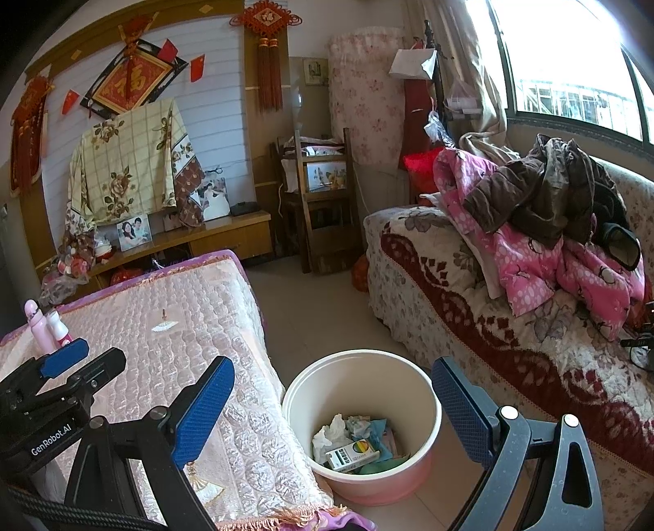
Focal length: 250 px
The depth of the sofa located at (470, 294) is 56.5 cm.
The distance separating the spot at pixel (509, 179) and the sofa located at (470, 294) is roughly 33.7 cm.
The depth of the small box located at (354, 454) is 43.3 cm.
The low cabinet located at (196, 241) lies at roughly 137.7 cm from the camera.
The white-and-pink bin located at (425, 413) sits 39.4 cm from the camera.
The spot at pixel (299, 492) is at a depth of 19.1 cm.
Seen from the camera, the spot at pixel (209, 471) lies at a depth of 20.5 cm.
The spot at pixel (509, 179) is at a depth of 49.6 cm.
